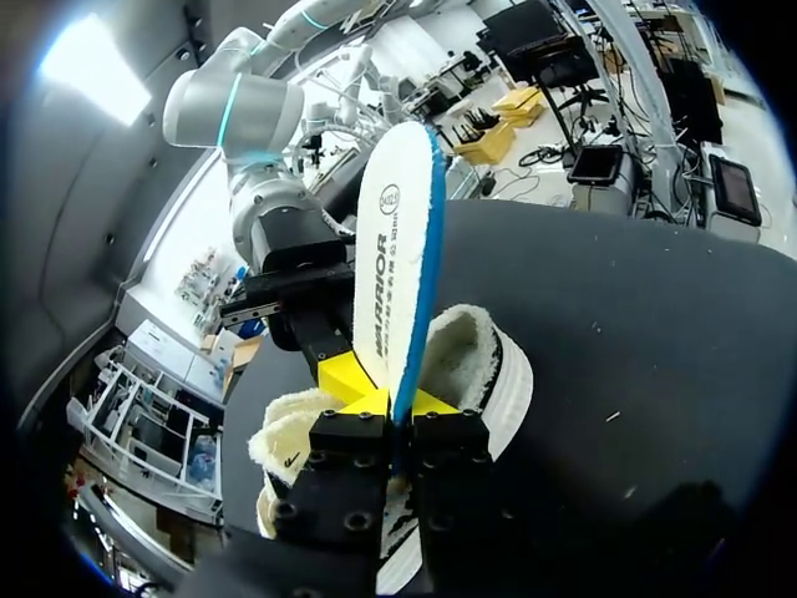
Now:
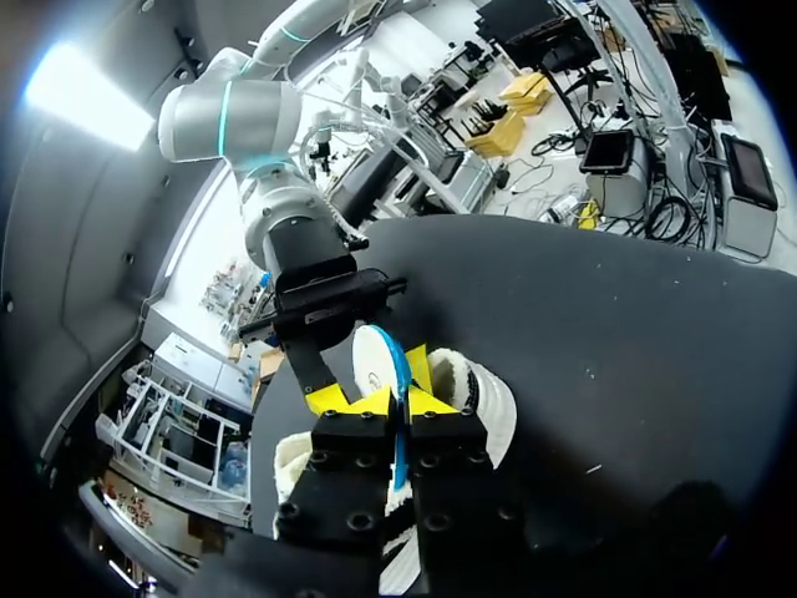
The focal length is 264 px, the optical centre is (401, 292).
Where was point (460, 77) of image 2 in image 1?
[454, 86]
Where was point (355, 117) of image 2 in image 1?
[350, 112]
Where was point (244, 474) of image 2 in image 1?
[213, 468]
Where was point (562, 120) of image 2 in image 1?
[552, 134]
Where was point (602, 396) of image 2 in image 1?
[610, 348]
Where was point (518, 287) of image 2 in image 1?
[519, 258]
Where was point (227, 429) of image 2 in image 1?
[196, 421]
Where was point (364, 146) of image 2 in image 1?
[352, 145]
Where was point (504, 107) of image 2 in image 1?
[497, 117]
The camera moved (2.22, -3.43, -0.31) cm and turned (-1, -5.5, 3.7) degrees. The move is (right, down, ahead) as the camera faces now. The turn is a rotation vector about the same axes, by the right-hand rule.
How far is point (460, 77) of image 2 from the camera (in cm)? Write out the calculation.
Same point in image 1: (454, 86)
Lens distortion: too large to triangulate
Depth by eye ≈ 420.7 cm
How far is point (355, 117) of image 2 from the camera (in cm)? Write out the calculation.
Same point in image 1: (350, 112)
Lens distortion: too large to triangulate
Depth by eye ≈ 111.8 cm
